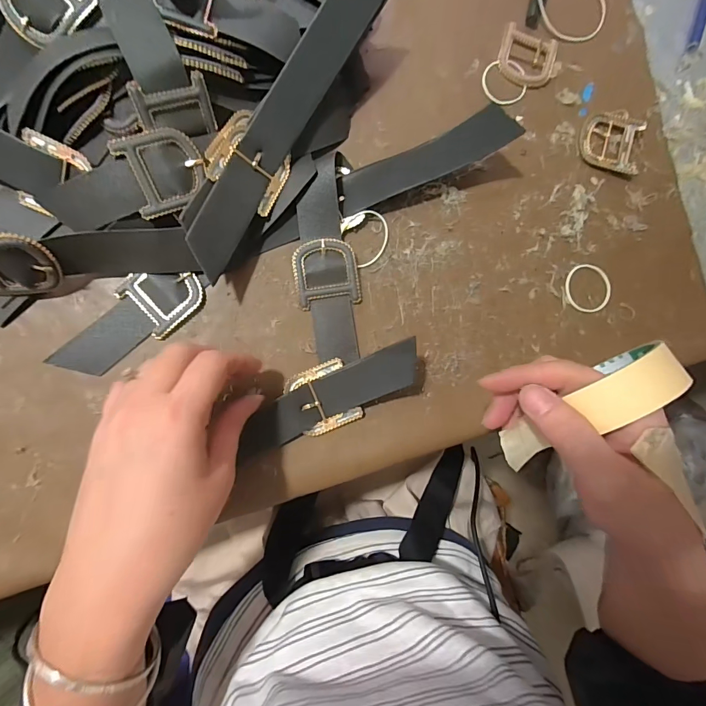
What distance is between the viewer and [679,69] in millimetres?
353

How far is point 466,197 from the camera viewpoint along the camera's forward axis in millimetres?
318

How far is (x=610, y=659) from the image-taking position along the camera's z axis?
0.881 ft

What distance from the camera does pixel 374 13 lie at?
26.9cm

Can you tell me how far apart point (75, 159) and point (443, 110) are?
0.893ft

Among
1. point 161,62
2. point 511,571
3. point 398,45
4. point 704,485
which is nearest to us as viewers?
point 161,62

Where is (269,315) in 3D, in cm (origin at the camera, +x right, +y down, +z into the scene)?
(-6.3, -2.8, 29.5)

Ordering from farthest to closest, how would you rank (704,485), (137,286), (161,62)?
(704,485), (137,286), (161,62)

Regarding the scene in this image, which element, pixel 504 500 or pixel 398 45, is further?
pixel 504 500

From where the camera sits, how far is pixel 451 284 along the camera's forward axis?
31.4cm

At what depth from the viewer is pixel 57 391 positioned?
10.67 inches

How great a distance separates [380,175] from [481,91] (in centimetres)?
12.4

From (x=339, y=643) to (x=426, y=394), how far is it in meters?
0.201

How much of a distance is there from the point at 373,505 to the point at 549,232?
32.2 centimetres

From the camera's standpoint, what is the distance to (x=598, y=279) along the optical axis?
32.9 cm

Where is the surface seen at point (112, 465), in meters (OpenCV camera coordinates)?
(-0.114, 0.054, 0.186)

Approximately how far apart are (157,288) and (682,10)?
517mm

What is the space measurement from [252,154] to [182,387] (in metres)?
0.173

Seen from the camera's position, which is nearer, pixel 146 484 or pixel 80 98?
pixel 146 484

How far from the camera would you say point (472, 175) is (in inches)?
12.58

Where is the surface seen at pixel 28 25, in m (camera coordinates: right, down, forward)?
(-0.202, -0.204, 0.244)

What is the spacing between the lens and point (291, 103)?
10.77 inches

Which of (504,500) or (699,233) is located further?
(504,500)
